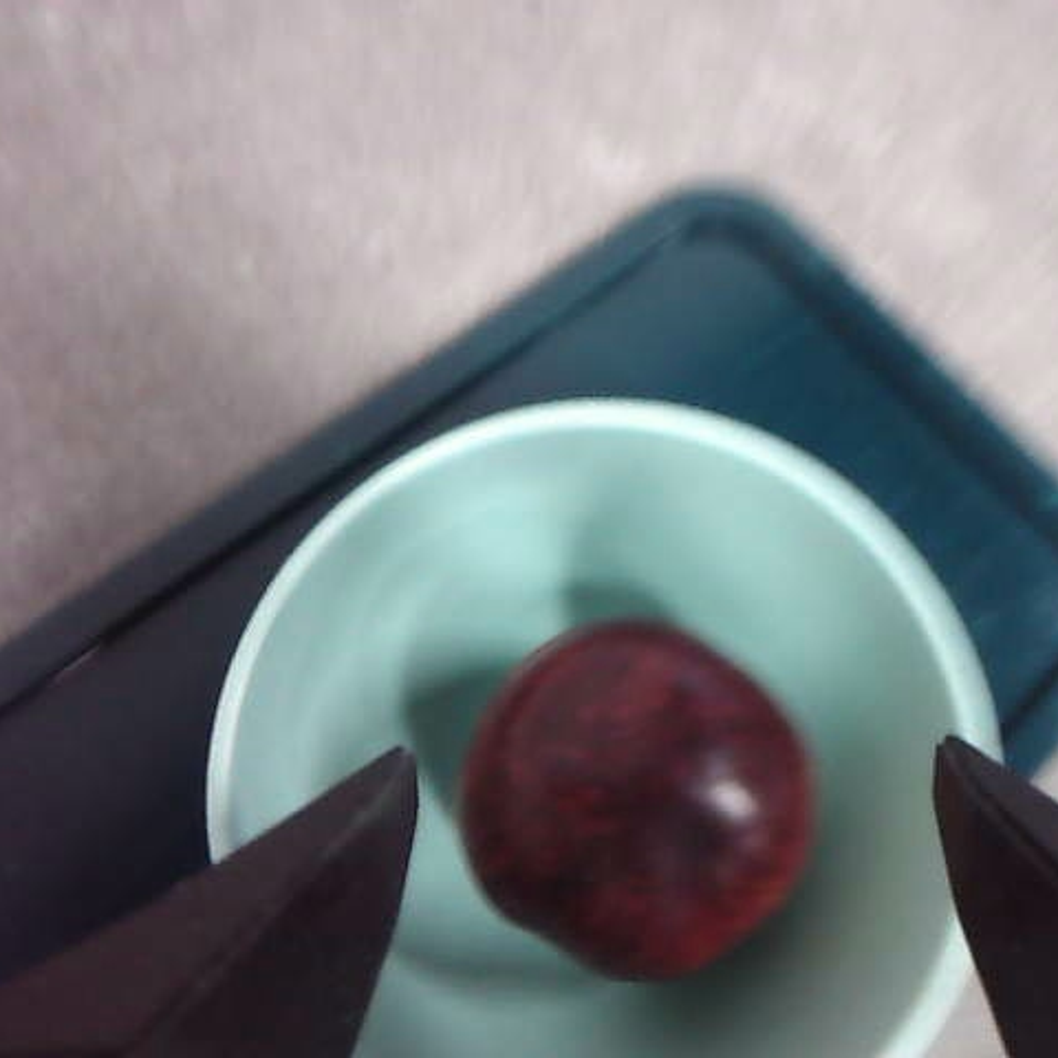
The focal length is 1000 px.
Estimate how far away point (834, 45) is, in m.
0.302
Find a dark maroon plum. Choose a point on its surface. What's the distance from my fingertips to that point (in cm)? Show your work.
Where the fingertips would meet: pixel (688, 770), depth ≈ 12.3 cm
Dark maroon plum: pixel (638, 801), depth ≈ 15.2 cm
Ahead = object depth − fingertip depth = 15.2 − 12.3 = 2.9 cm
Right of the fingertips ≈ -0.7 cm
Down from the fingertips ≈ 1.2 cm
Total distance = √(ahead² + right² + down²) = √(2.9² + (-0.7)² + 1.2²) = 3.2 cm
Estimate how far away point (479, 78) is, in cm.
27.1
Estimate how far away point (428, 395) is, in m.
0.230
